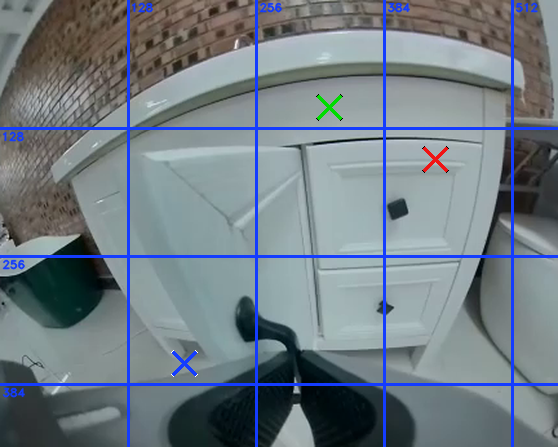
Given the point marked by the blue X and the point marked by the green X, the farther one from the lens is the point marked by the blue X.
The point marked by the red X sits 243 mm from the camera.
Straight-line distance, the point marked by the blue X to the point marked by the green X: 935 mm.
